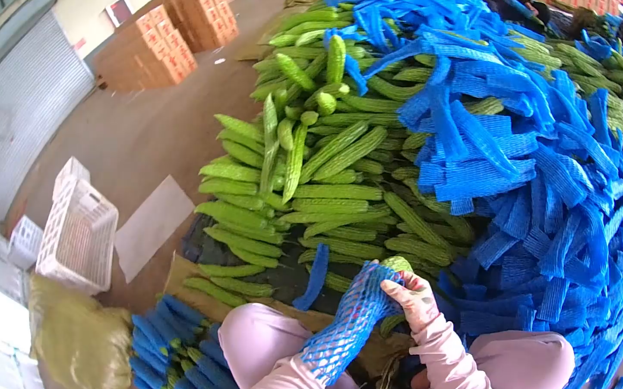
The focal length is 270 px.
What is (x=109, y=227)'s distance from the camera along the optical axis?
1.272 meters

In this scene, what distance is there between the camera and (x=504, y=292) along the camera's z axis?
454 mm

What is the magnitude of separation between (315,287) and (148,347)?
0.650 m

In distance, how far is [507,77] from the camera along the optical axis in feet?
1.596

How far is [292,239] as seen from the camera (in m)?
0.916

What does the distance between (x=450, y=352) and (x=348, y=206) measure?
1.694 ft

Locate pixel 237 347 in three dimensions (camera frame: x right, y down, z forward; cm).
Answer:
(-12.9, 25.9, 38.4)

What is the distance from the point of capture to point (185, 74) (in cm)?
215.2

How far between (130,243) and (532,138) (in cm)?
169.6

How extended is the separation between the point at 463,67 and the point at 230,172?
2.540 feet

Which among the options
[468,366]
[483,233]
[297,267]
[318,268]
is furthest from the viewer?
[297,267]

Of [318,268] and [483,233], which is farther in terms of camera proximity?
[318,268]

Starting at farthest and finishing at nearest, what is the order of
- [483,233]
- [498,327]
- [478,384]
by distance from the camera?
[483,233], [498,327], [478,384]

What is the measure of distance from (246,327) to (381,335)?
0.440 meters

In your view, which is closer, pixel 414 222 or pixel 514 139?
pixel 514 139

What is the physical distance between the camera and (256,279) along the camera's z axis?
0.921m

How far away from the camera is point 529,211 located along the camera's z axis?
1.498 feet

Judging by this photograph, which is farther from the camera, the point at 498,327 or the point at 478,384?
the point at 498,327

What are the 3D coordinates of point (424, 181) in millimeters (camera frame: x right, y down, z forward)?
(269, -32, 591)

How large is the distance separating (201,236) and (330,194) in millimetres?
619

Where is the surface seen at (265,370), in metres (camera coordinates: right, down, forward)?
(-0.081, 0.295, 0.369)

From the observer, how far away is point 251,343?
1.265 ft

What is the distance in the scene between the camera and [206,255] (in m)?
0.997
